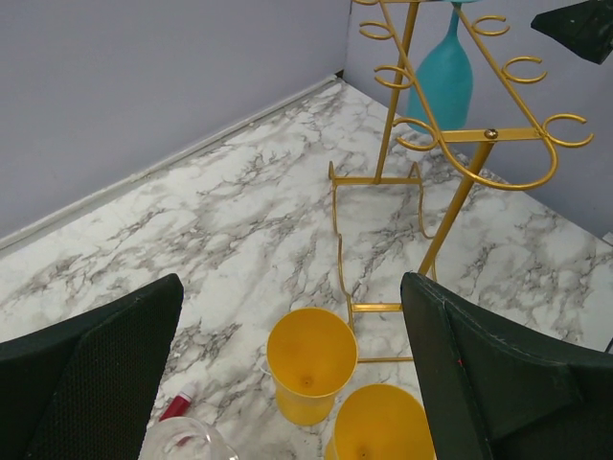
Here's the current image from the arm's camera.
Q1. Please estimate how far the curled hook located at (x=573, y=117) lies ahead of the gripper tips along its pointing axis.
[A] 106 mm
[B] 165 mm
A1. B

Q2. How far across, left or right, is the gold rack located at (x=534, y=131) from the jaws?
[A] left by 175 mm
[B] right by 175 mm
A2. B

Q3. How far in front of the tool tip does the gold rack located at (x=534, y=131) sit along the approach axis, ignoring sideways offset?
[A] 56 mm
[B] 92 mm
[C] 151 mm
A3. C

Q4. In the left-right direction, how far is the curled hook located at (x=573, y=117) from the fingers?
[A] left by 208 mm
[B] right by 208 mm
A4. B

